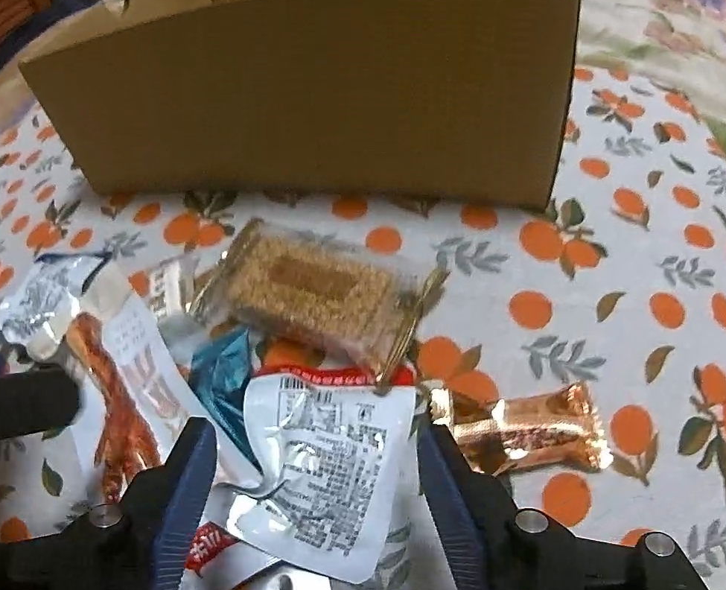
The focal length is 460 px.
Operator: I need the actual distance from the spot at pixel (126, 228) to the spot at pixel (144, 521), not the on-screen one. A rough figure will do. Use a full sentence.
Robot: The estimated distance from the spot at pixel (144, 521) to the spot at pixel (126, 228) is 243mm.
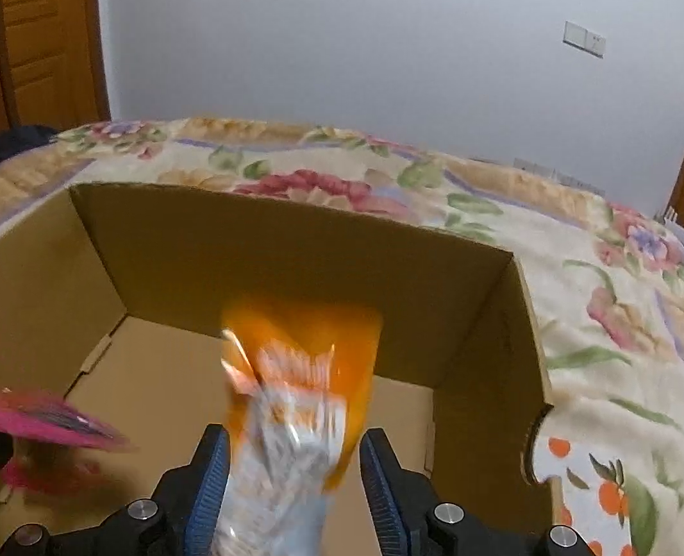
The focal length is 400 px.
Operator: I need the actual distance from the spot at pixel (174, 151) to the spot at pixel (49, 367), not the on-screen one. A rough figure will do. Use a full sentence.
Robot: The estimated distance from the spot at pixel (49, 367) to the spot at pixel (174, 151) is 568mm.
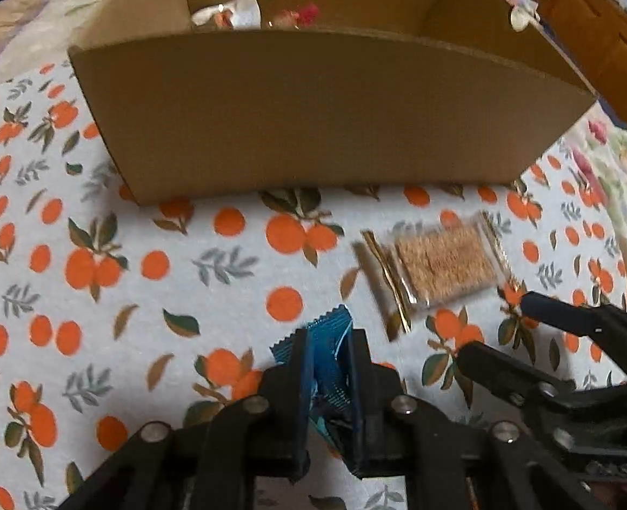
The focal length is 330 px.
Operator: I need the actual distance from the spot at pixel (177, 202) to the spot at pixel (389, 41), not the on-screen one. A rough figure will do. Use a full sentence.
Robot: The estimated distance from the spot at pixel (389, 41) to the spot at pixel (177, 202) is 159mm.
